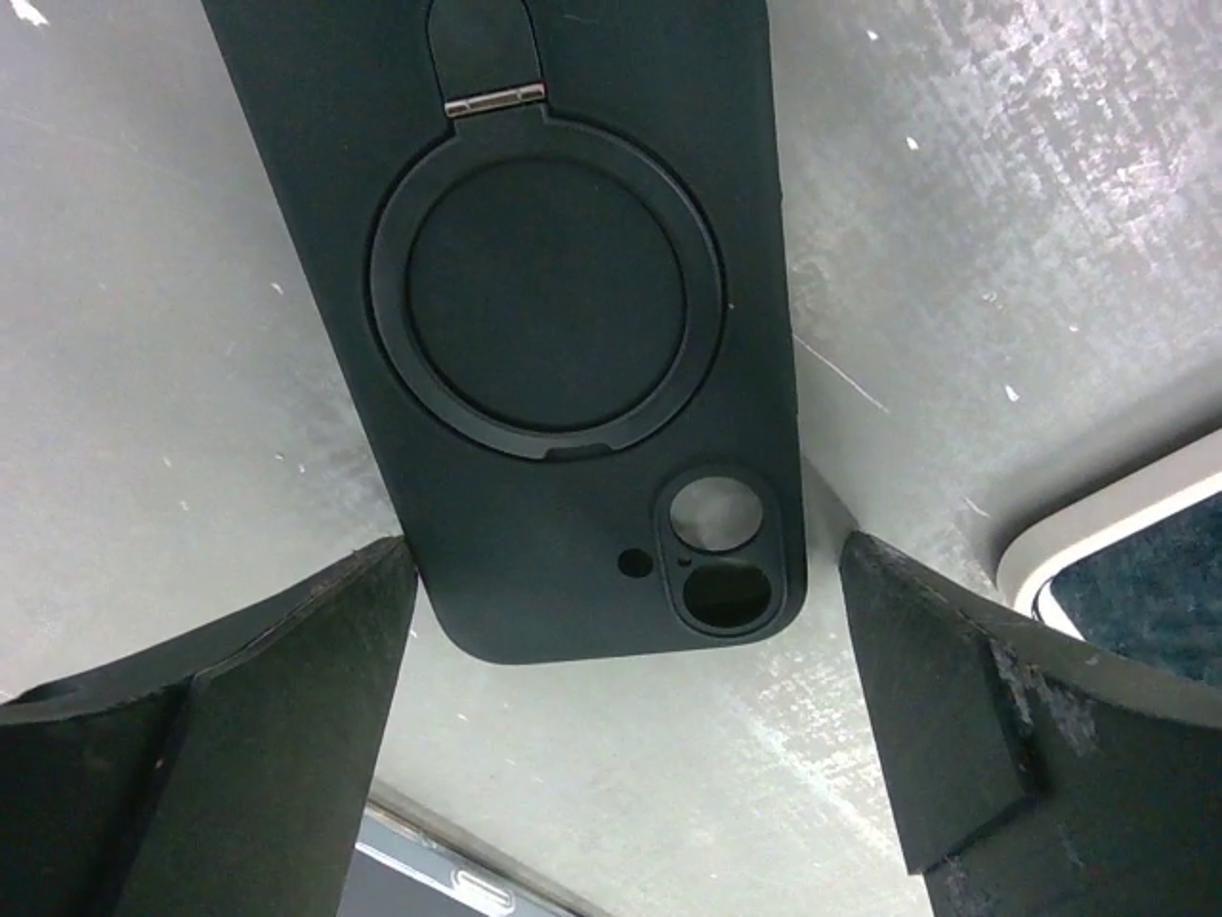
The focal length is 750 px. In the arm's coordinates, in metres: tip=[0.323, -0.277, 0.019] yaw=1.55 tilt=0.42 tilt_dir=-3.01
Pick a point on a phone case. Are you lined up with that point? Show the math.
Phone case: at (554, 325)
Spot straight below the gripper: (625, 555)
Error right in the picture ≈ -0.010 m
Error up in the picture ≈ 0.050 m
Picture right, in the arm's axes = (cos(yaw), sin(yaw)) = (cos(1.55), sin(1.55)) = (0.021, 1.000)
Picture up, in the arm's axes = (-sin(yaw), cos(yaw)) = (-1.000, 0.021)
Move = error right × picture right + error up × picture up = -0.010 × (0.021, 1.000) + 0.050 × (-1.000, 0.021) = (-0.050, -0.009) m
Goal = tip + move = (0.323, -0.277) + (-0.050, -0.009) = (0.273, -0.286) m
Length of the move = √((-0.050)² + (-0.009)²) = 0.051 m
Lined up (within 0.02 m)? 0.051 ≥ 0.02, so no
